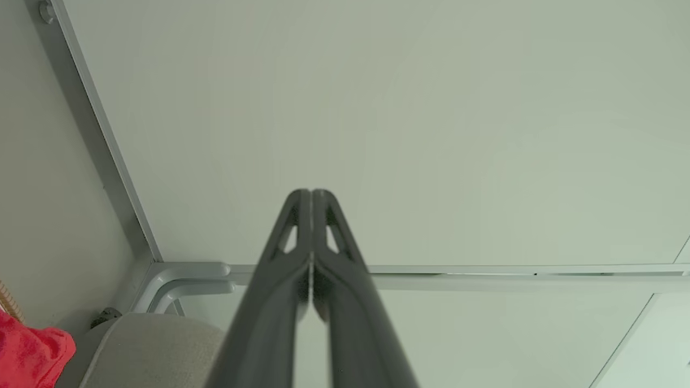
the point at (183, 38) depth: 60.6 centimeters.
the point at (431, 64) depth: 64.3 centimeters.
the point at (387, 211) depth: 77.2 centimeters.
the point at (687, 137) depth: 68.6 centimeters.
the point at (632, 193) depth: 74.1 centimeters.
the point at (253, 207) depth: 78.7 centimeters.
